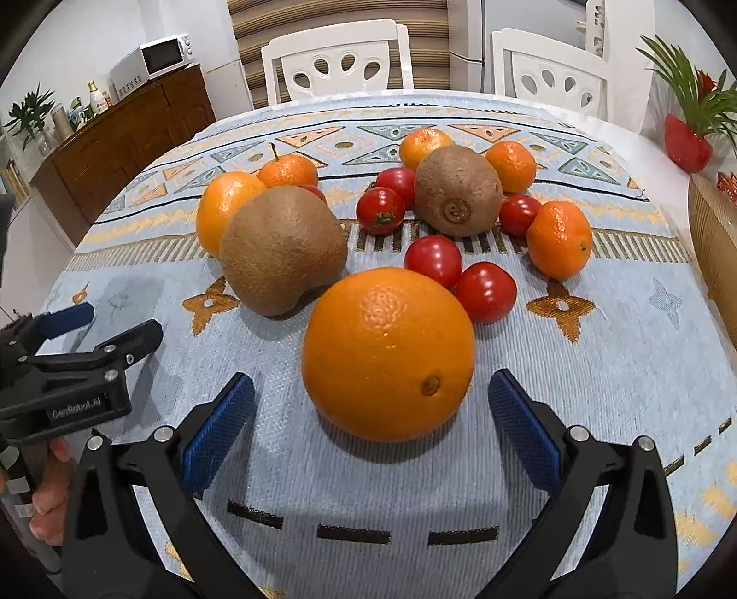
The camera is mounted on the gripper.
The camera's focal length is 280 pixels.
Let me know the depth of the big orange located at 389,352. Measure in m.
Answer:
Depth: 0.073 m.
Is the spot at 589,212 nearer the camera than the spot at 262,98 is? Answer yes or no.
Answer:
Yes.
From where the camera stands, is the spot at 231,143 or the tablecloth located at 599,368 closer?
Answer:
I'd say the tablecloth located at 599,368.
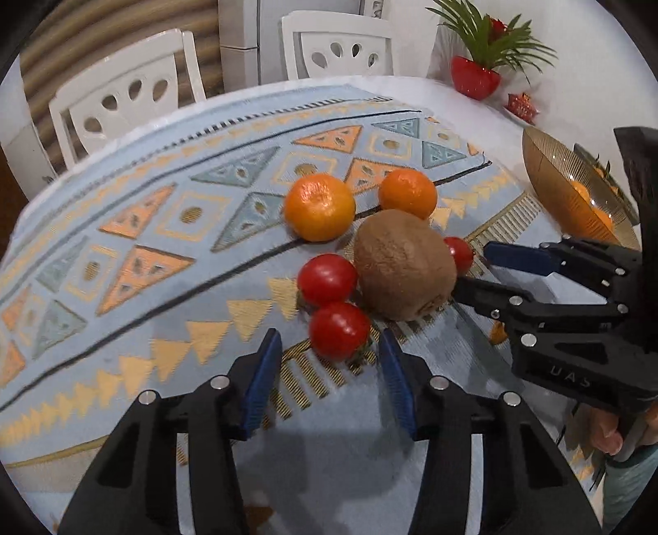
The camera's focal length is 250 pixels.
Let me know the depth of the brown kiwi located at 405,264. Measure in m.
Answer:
Depth: 0.108 m.
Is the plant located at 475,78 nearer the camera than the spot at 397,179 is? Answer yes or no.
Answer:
No.
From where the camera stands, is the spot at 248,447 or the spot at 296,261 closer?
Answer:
I'd say the spot at 248,447.
